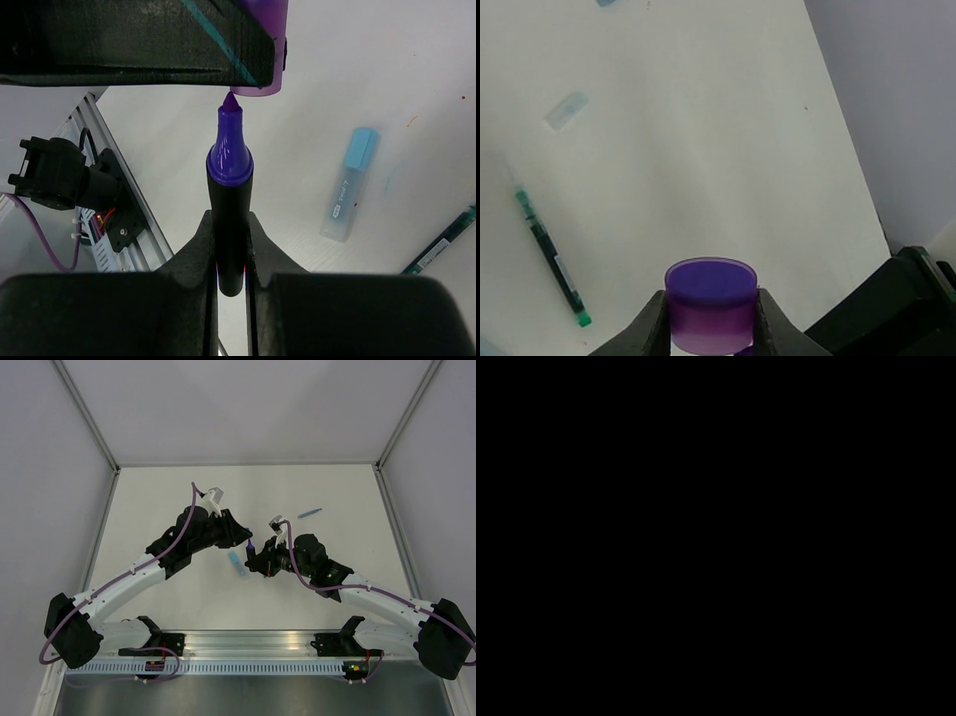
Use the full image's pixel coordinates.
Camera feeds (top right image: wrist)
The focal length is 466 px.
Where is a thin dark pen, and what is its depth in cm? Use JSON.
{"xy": [551, 258], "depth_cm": 34.5}
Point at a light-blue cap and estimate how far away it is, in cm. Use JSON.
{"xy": [565, 111], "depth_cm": 37.6}
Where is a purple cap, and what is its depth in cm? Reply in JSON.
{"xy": [710, 299], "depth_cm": 12.9}
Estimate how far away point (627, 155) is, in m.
0.411
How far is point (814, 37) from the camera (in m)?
0.646
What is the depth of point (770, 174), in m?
0.539
